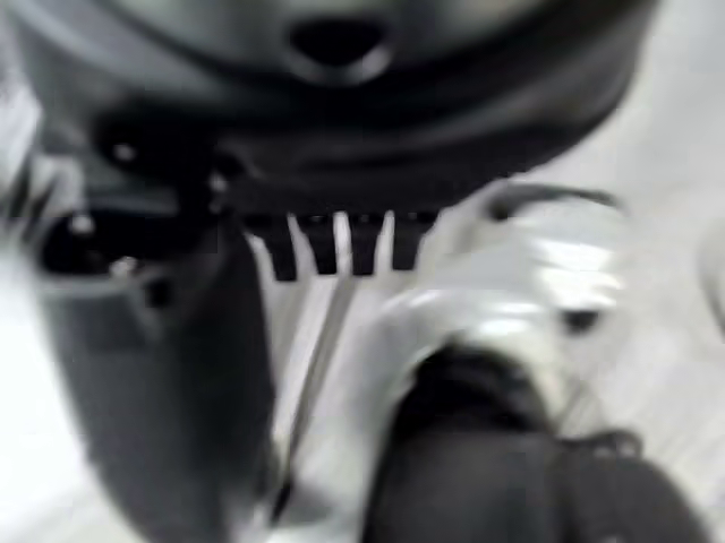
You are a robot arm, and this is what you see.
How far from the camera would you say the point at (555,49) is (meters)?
Roughly 0.041 meters from the viewpoint.
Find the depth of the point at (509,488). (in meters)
It's about 0.162 meters away.
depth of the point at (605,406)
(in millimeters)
That's 560 millimeters.
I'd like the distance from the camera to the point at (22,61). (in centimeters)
3.9 centimeters, roughly.
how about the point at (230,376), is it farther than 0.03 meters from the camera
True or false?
True.
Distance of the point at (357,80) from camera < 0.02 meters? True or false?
False.
